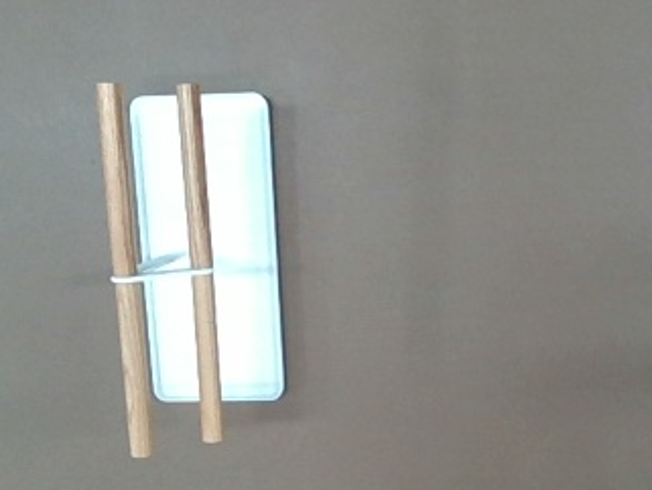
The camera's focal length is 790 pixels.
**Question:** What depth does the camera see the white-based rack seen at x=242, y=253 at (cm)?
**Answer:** approx. 63.2 cm

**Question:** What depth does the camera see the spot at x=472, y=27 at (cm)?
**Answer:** approx. 59.8 cm

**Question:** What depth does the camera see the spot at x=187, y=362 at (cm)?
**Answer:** approx. 64.6 cm

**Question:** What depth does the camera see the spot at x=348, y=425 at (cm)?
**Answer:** approx. 63.6 cm

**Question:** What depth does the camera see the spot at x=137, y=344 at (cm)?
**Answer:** approx. 52.5 cm

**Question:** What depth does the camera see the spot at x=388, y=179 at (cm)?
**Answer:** approx. 61.6 cm

